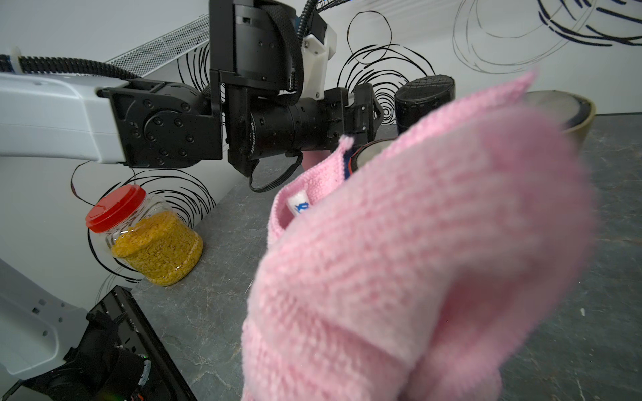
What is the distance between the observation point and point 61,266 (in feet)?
1.70

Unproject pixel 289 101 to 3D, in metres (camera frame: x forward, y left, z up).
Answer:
(0.223, 0.025, 0.092)

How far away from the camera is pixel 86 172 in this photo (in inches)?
20.72

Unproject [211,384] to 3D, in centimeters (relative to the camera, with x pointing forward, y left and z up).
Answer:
(33.9, 15.5, -26.1)

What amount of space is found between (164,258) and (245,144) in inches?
16.28

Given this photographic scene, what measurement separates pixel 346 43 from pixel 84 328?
772mm

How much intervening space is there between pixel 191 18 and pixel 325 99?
0.64 metres

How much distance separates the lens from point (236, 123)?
205 mm

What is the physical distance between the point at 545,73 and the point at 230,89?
0.61 meters

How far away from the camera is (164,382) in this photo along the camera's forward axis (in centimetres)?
35.7

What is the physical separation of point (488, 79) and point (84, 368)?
859 mm

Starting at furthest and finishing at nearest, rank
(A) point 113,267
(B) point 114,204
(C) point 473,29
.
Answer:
(A) point 113,267 → (C) point 473,29 → (B) point 114,204

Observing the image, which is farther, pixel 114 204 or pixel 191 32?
pixel 191 32

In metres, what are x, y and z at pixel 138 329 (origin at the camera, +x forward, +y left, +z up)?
(0.464, 0.363, -0.252)

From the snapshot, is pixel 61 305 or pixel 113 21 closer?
pixel 61 305

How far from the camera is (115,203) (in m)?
0.43

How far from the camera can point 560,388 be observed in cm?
21.7

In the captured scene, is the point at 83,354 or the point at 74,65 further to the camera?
the point at 83,354

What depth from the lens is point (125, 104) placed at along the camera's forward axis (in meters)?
0.16

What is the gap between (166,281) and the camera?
509 mm

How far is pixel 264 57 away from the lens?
18.1 cm

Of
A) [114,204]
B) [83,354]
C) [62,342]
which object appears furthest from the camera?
[114,204]

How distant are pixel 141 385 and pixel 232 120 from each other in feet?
1.42
